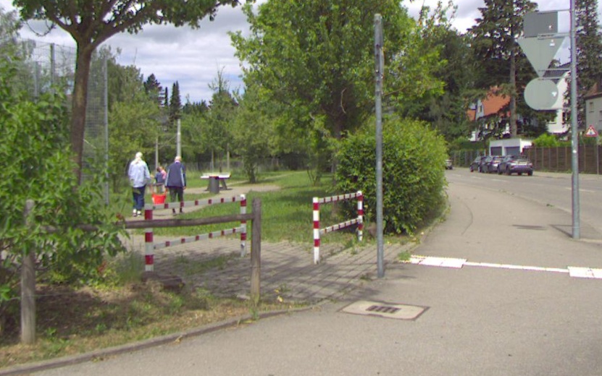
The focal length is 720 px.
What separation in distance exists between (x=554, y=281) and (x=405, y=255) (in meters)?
2.34

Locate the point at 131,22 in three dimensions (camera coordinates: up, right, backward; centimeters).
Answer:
(165, -175, -725)

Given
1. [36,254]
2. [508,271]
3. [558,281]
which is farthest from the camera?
[508,271]

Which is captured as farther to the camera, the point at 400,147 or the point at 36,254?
the point at 400,147

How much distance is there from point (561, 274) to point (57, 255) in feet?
22.3

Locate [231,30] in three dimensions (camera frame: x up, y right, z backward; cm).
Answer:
(305, -141, -1428)

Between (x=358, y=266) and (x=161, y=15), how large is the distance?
4.58 m

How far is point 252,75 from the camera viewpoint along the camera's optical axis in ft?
47.1

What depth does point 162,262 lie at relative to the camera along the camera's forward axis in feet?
32.5

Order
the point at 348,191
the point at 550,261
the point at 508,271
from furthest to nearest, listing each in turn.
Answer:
the point at 348,191
the point at 550,261
the point at 508,271

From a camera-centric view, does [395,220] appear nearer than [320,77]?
Yes

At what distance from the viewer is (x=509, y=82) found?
267 feet

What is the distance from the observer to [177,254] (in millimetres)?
10277

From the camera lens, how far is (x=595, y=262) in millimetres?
10895

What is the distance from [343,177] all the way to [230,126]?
120 ft

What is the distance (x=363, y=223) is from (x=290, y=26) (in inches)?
179

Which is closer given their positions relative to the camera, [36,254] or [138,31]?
[36,254]

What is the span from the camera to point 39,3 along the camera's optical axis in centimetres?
681

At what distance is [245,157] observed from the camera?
44.5 metres

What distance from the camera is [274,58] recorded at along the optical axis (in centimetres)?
1447

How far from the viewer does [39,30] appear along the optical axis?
8796 mm

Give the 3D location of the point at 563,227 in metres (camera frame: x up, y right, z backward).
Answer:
(-0.74, 5.24, -14.96)

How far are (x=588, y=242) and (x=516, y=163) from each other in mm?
43135
